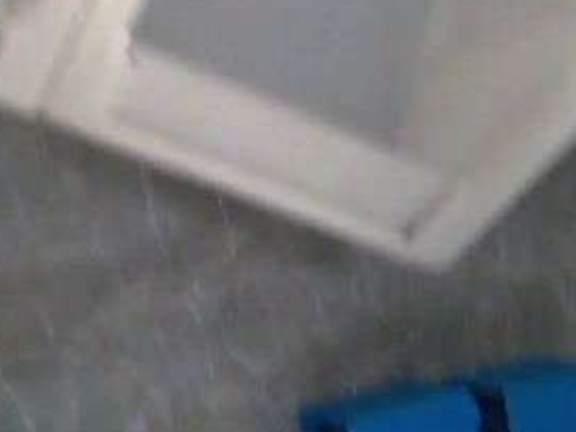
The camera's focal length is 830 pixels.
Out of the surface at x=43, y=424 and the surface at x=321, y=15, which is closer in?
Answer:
The surface at x=43, y=424 is closest.
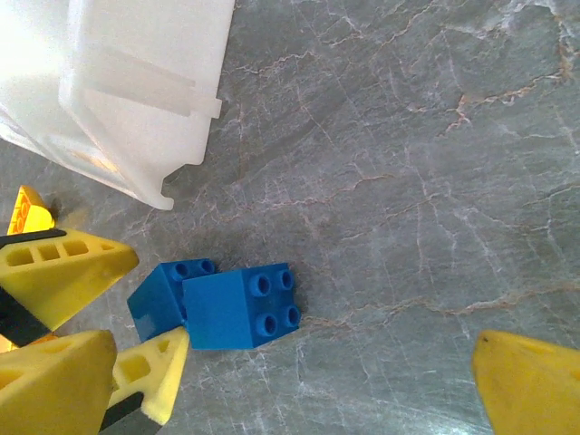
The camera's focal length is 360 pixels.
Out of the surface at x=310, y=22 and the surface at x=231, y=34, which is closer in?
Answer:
The surface at x=310, y=22 is closest.
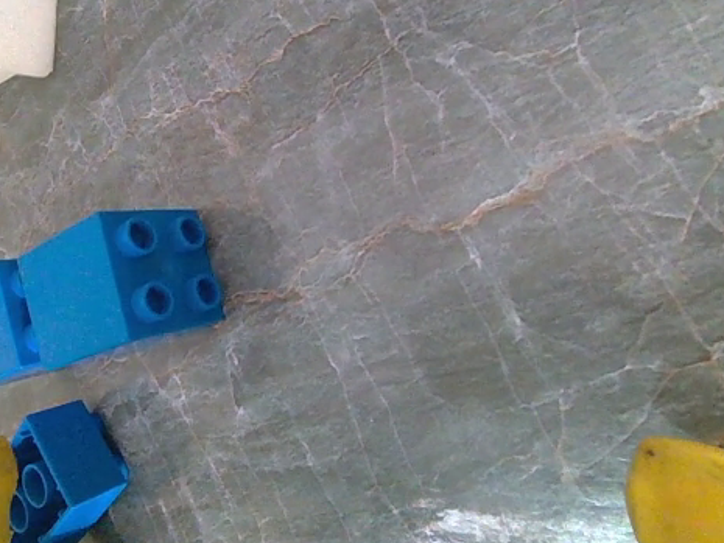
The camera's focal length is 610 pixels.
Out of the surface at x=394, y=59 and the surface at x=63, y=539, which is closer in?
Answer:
The surface at x=394, y=59 is closest.
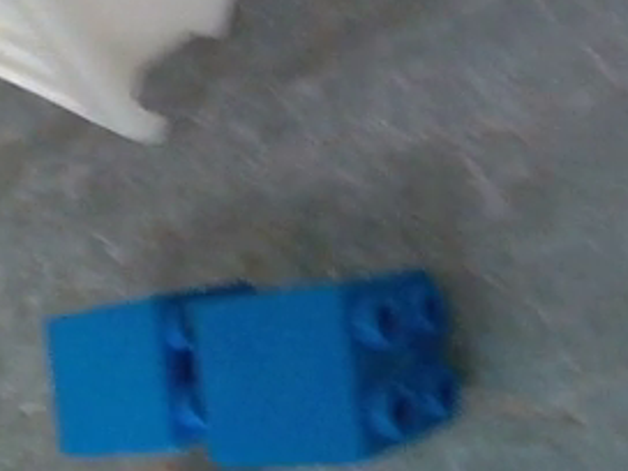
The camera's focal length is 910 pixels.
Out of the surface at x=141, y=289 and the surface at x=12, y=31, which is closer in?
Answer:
The surface at x=12, y=31 is closest.
